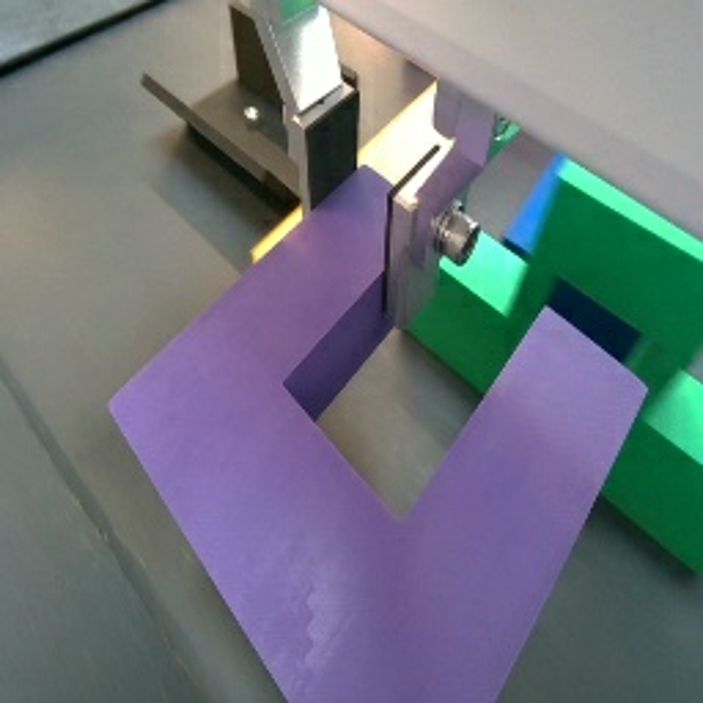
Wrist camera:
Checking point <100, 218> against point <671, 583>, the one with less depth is point <671, 583>.
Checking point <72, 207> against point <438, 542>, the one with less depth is point <438, 542>.
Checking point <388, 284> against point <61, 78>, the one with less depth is point <388, 284>.
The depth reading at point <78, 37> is three hundred eighty-three millimetres.
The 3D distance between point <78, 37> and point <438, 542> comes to four hundred fifty-seven millimetres.
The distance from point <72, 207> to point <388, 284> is two hundred forty-nine millimetres.
